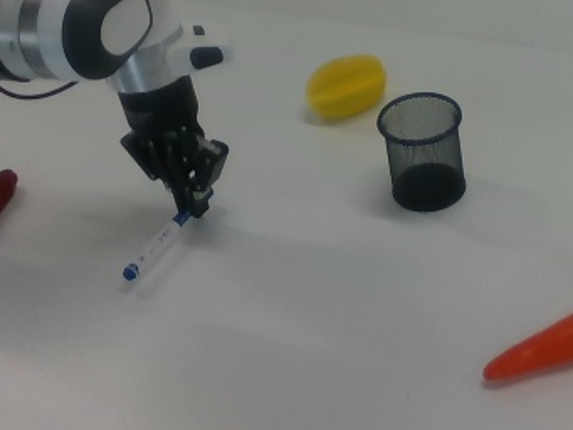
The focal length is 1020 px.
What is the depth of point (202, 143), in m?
1.059
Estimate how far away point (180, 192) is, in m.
1.122
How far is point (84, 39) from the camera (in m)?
0.879
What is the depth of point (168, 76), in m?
1.009
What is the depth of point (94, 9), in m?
0.882
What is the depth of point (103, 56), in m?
0.894
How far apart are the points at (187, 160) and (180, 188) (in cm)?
6.1
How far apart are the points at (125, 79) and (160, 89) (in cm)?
4.2
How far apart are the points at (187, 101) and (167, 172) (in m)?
0.100
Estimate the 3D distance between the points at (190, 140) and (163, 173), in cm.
7.6
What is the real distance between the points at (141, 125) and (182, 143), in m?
0.049
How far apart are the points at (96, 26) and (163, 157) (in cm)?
24.5
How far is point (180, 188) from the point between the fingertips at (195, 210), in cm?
3.2
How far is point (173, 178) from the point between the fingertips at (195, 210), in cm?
4.7
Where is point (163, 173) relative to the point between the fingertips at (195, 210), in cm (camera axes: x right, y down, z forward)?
-2.9, -4.4, -3.0
